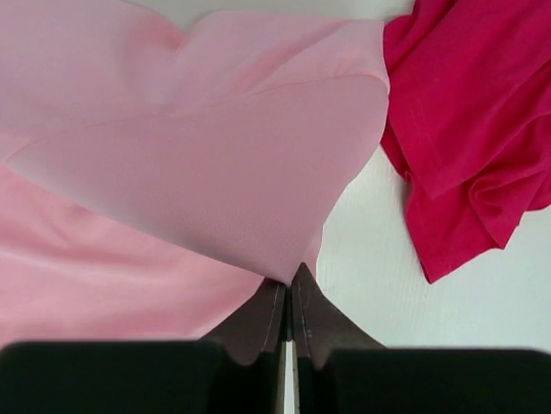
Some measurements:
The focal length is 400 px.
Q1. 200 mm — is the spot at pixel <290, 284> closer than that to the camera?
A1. Yes.

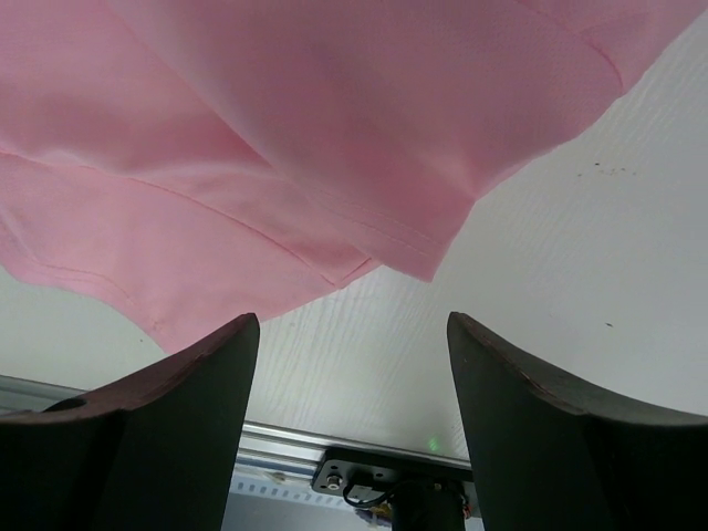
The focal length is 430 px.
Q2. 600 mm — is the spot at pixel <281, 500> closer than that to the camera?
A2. Yes.

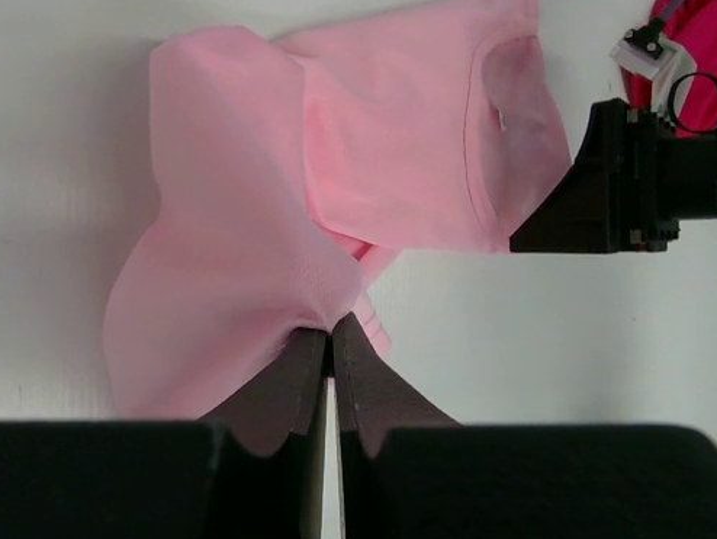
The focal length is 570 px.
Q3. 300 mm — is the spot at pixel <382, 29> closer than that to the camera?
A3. No.

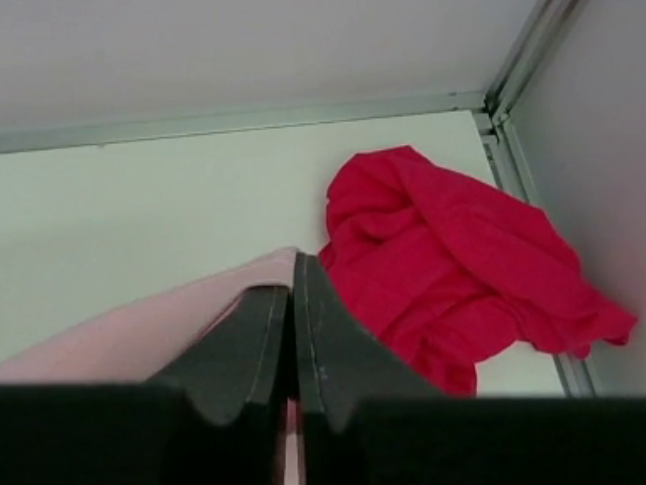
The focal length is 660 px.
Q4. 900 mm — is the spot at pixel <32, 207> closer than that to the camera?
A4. Yes.

